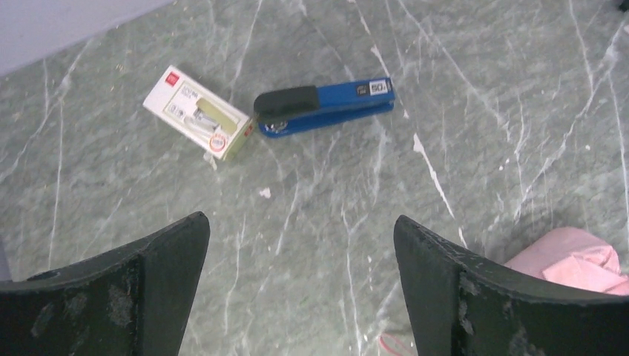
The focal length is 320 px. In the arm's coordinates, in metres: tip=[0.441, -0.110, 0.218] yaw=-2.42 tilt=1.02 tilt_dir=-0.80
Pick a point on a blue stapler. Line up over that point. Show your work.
Blue stapler: at (300, 109)
Where the gripper would land: (324, 221)
Offset right in the picture ≈ -0.022 m
Offset up in the picture ≈ 0.110 m
Picture right, in the arm's axes = (cos(yaw), sin(yaw)) = (cos(-2.42), sin(-2.42)) = (-0.751, -0.661)
Picture up, in the arm's axes = (-sin(yaw), cos(yaw)) = (0.661, -0.751)
Move = offset right * picture right + offset up * picture up = -0.022 * (-0.751, -0.661) + 0.110 * (0.661, -0.751) = (0.089, -0.068) m
Goal = tip + move = (0.441, -0.110) + (0.089, -0.068) = (0.530, -0.178) m
Distance to move = sqrt(0.089^2 + (-0.068)^2) = 0.112 m
Lined up before the move (within 0.02 m)? 0.112 >= 0.02, so no
